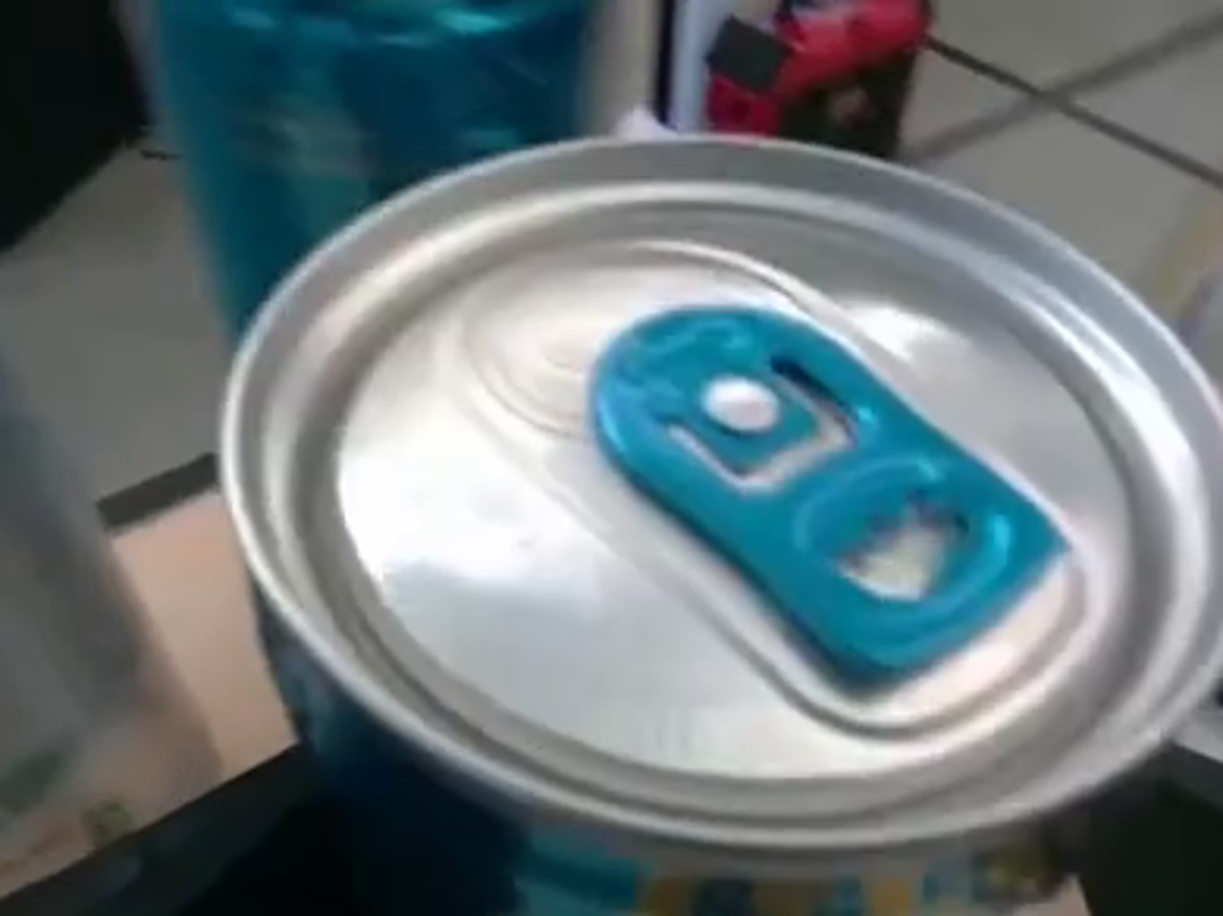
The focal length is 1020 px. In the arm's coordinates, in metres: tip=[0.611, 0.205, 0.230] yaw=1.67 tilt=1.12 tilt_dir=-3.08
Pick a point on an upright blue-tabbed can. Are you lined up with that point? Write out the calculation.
Upright blue-tabbed can: pixel (735, 597)
Going straight down, the gripper lands at: (736, 750)
Error right in the picture ≈ -0.006 m
Error up in the picture ≈ -0.014 m (measured parallel to the ground, though from here the point appears above the landing spot)
Picture right, in the arm's axes = (cos(yaw), sin(yaw)) = (cos(1.67), sin(1.67)) = (-0.099, 0.995)
Picture up, in the arm's axes = (-sin(yaw), cos(yaw)) = (-0.995, -0.099)
Move = error right * picture right + error up * picture up = -0.006 * (-0.099, 0.995) + (-0.014) * (-0.995, -0.099) = (0.015, -0.005) m
Goal = tip + move = (0.611, 0.205) + (0.015, -0.005) = (0.626, 0.200) m
Length of the move = sqrt(0.015^2 + (-0.005)^2) = 0.016 m
Lined up (within 0.02 m)? 0.016 < 0.02, so yes
